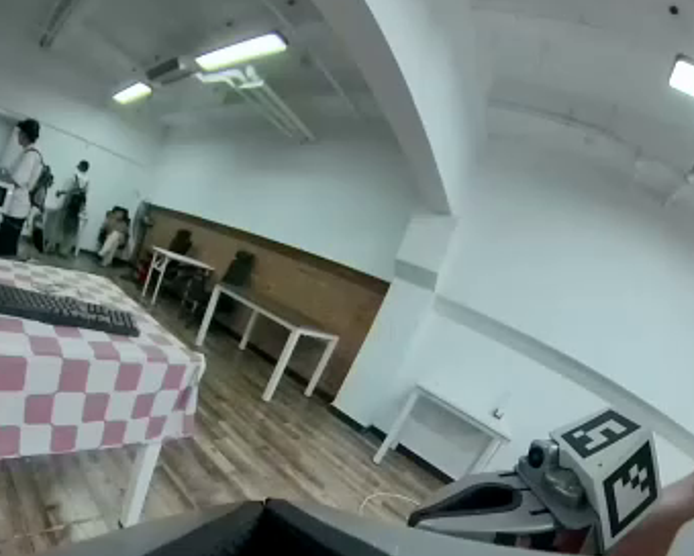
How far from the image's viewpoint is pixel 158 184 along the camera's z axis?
5.783 metres

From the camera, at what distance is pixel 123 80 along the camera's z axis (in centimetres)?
464.6

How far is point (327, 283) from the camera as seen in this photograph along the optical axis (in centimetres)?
384.6

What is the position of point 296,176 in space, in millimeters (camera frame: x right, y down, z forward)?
(-648, -1416, 4326)

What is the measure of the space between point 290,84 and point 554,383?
4.417 metres

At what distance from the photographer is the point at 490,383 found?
9.368 feet

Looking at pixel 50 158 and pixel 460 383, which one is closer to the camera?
pixel 460 383

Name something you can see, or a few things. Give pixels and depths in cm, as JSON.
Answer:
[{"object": "keyboard", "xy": [54, 307], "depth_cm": 59.8}]

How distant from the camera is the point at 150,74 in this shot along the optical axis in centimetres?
349.9

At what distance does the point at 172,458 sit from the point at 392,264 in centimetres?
288.3

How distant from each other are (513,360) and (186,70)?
473.8 centimetres

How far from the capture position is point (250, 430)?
6.672ft

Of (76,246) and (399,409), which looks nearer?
(399,409)

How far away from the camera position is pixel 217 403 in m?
2.163

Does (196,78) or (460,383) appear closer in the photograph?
(460,383)

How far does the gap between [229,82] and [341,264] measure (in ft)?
8.260

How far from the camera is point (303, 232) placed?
4.103 meters

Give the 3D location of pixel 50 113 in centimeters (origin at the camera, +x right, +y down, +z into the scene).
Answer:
(-509.0, -343.9, 396.9)
